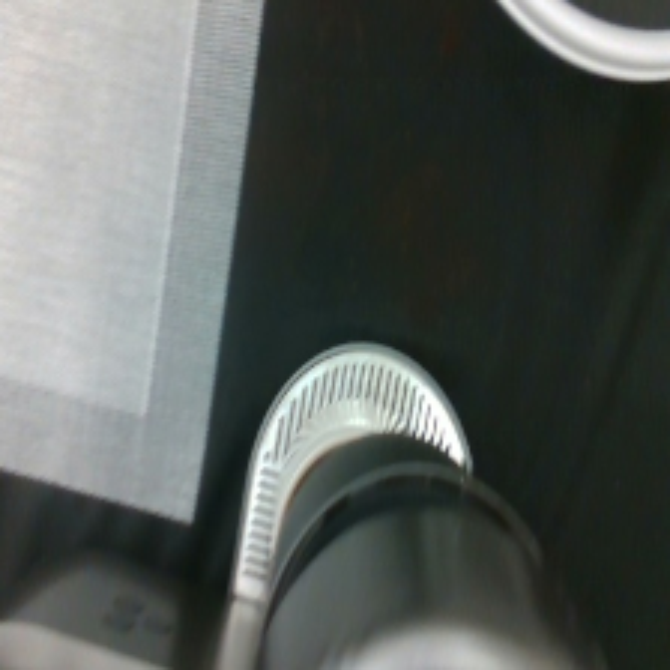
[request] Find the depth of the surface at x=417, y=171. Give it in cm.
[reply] About 49.4 cm.
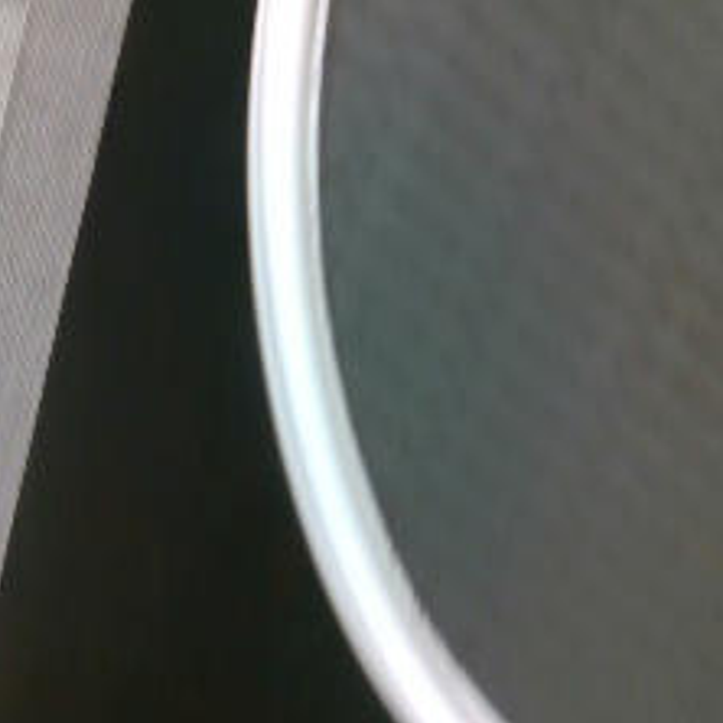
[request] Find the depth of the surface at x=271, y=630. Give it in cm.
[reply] About 39.0 cm.
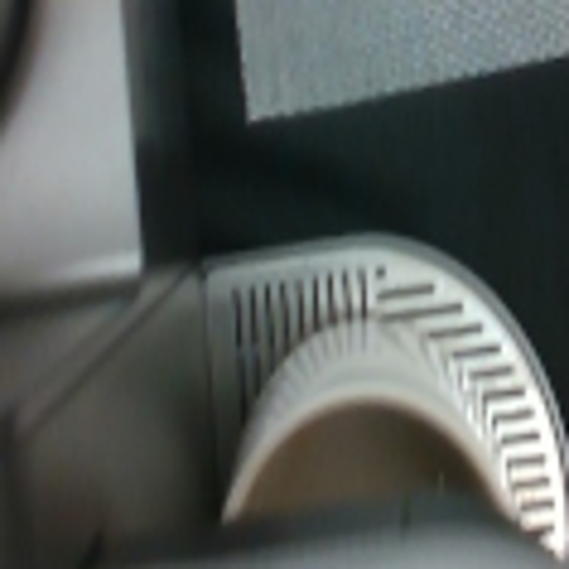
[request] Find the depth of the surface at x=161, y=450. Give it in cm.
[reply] About 32.4 cm.
